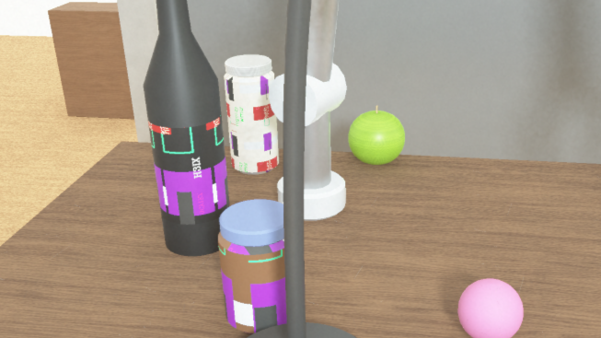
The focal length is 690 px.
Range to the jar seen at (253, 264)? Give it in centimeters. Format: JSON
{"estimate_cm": 59.0}
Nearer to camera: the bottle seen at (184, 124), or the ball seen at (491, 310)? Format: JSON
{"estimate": "ball"}
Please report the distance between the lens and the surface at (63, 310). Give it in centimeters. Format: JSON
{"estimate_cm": 67.6}
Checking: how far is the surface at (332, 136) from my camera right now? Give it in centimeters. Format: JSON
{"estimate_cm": 130.5}
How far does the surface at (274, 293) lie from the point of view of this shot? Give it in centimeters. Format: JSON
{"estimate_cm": 60.6}
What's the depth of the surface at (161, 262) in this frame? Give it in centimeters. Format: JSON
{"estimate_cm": 75.1}
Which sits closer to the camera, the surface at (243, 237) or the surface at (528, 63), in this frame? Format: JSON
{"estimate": "surface at (243, 237)"}
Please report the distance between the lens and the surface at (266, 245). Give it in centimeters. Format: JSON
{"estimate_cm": 58.9}
